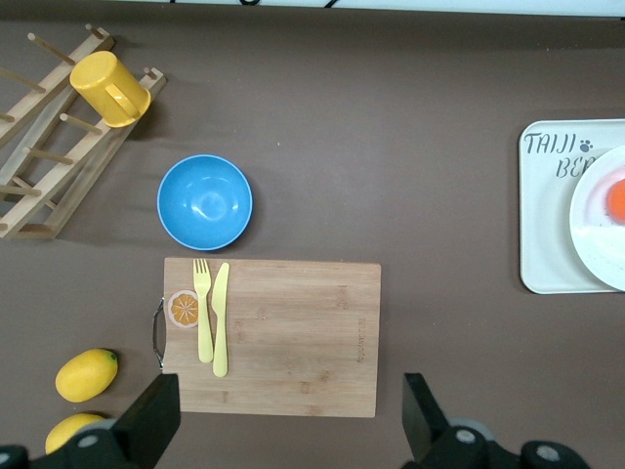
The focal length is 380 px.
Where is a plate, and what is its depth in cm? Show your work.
Location: (598, 234)
Edges: (597, 161), (597, 277)
Apparent span = 277 - 161 = 116 px
Real span ≈ 17.9 cm
Depth = focal length * real span / apparent span = 380 * 17.9 / 116 = 58.6 cm
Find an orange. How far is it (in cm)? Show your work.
Location: (183, 302)
Edges: (183, 290), (183, 327)
Apparent span = 327 - 290 = 37 px
Real span ≈ 5.7 cm
Depth = focal length * real span / apparent span = 380 * 5.7 / 37 = 58.5 cm
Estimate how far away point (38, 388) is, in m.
0.594
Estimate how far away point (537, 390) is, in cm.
59.1
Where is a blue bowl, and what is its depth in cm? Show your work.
Location: (205, 192)
Edges: (157, 202), (252, 202)
Apparent span = 252 - 157 = 95 px
Real span ≈ 13.3 cm
Depth = focal length * real span / apparent span = 380 * 13.3 / 95 = 53.2 cm
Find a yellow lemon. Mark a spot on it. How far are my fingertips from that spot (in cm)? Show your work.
Where the fingertips would meet: pixel (291, 381), depth ≈ 16.4 cm
Yellow lemon: pixel (90, 371), depth ≈ 54.5 cm
Ahead = object depth - fingertip depth = 54.5 - 16.4 = 38.1 cm
Right of the fingertips ≈ -31.7 cm
Down from the fingertips ≈ 13.1 cm
Distance = sqrt(ahead^2 + right^2 + down^2) = sqrt(38.1^2 + (-31.7)^2 + 13.1^2) = 51.3 cm
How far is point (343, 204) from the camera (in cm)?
58.8
